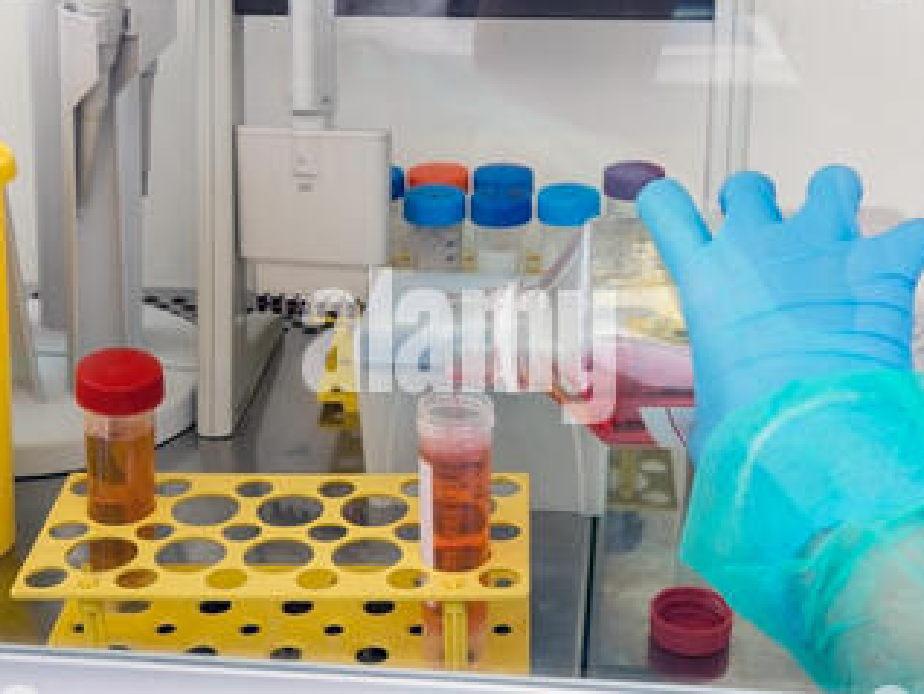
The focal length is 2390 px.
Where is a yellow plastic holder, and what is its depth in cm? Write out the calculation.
Pixel: (280, 573)
Opposite edges: (24, 567), (530, 585)
Size in the image = sqrt((530 - 24)^2 + (585 - 567)^2) = 506 px
Physical size: about 19.9 cm
Depth = focal length * physical size / size in the image = 2390 * 19.9 / 506 = 94.0 cm
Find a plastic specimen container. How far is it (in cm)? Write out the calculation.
Pixel: (120, 431)
Opposite edges: (94, 561), (120, 349)
Size in the image = sqrt((120 - 94)^2 + (561 - 349)^2) = 214 px
Physical size: about 9.1 cm
Depth = focal length * physical size / size in the image = 2390 * 9.1 / 214 = 101.6 cm
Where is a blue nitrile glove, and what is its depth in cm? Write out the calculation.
Pixel: (785, 288)
Opposite edges: (678, 288), (916, 283)
Size in the image = sqrt((916 - 678)^2 + (288 - 283)^2) = 238 px
Physical size: about 9.1 cm
Depth = focal length * physical size / size in the image = 2390 * 9.1 / 238 = 91.4 cm
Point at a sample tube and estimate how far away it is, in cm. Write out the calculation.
Pixel: (454, 500)
Opposite edges: (454, 396), (469, 657)
Size in the image = sqrt((469 - 454)^2 + (657 - 396)^2) = 261 px
Physical size: about 10.6 cm
Depth = focal length * physical size / size in the image = 2390 * 10.6 / 261 = 97.1 cm
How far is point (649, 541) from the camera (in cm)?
105.0
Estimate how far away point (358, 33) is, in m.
1.213
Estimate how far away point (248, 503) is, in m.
1.003
